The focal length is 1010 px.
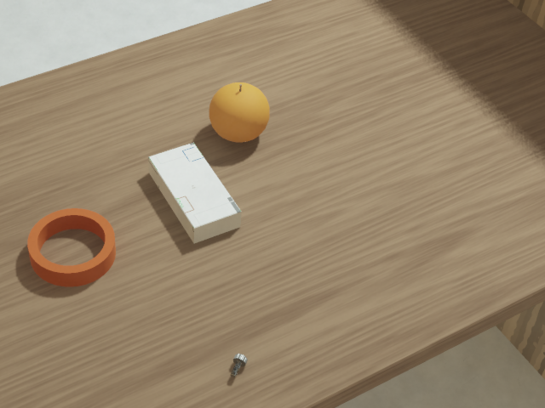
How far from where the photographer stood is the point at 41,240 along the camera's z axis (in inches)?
45.15

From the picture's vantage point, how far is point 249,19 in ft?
4.83

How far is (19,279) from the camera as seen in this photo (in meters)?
1.12

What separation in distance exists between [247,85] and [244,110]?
0.135 feet

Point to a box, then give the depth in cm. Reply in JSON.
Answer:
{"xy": [194, 192], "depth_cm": 118.8}

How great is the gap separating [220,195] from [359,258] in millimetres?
179

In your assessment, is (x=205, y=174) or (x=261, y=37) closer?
(x=205, y=174)

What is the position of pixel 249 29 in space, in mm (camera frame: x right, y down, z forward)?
(-34, -253, 1457)

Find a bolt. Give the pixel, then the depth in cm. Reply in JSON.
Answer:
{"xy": [238, 363], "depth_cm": 105.0}

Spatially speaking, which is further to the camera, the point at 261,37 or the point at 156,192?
the point at 261,37

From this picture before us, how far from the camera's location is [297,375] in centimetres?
105.6

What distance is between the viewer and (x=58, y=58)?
235.0 centimetres

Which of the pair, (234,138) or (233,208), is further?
(234,138)

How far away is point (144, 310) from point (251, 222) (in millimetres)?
179

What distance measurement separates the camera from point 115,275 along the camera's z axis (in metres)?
1.13

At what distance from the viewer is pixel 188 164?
4.003 feet

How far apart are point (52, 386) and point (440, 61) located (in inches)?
28.63

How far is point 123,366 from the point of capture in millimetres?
1049

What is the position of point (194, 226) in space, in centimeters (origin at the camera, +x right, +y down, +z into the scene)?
(-8.9, 2.6, 115.2)
